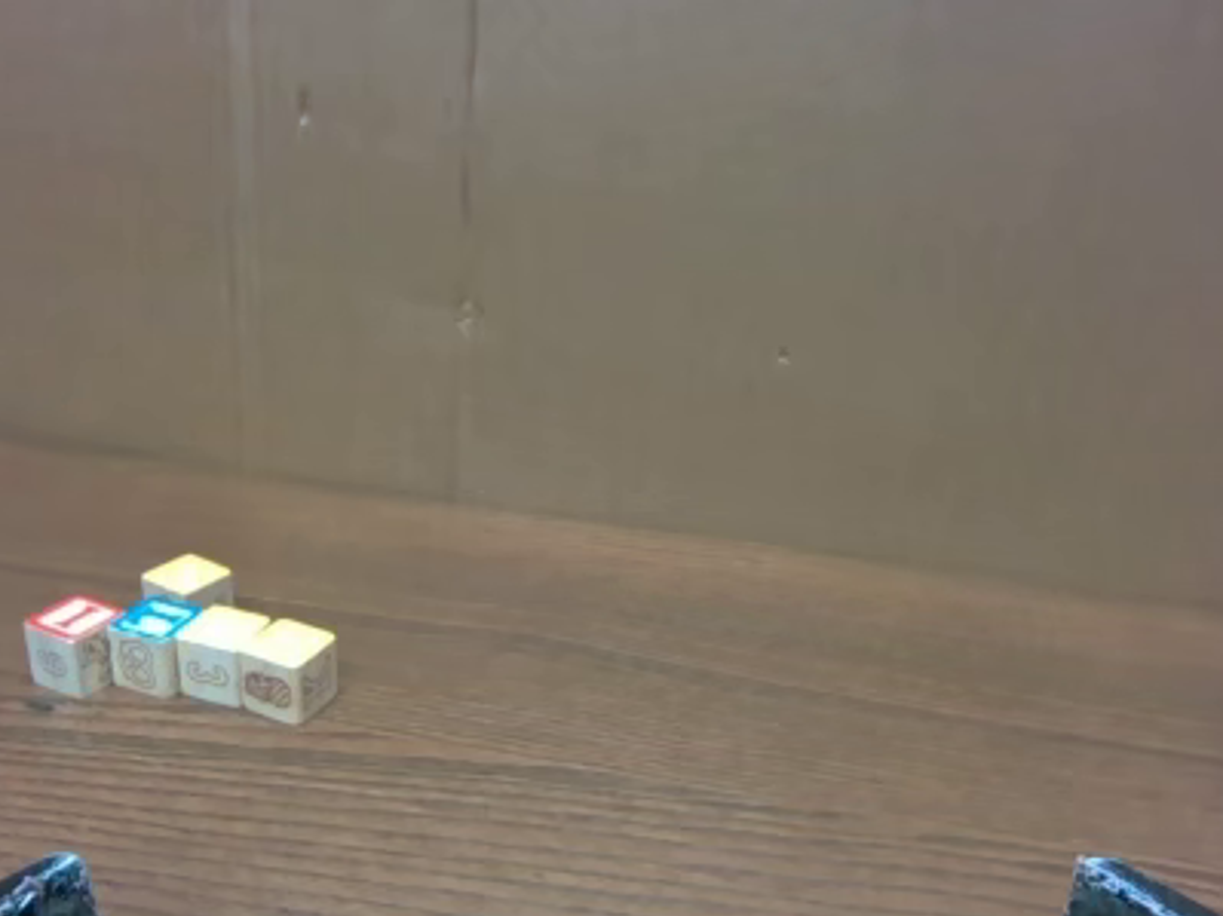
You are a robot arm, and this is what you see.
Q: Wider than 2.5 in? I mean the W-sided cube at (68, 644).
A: nope
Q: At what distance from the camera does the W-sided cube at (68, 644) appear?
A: 415 mm
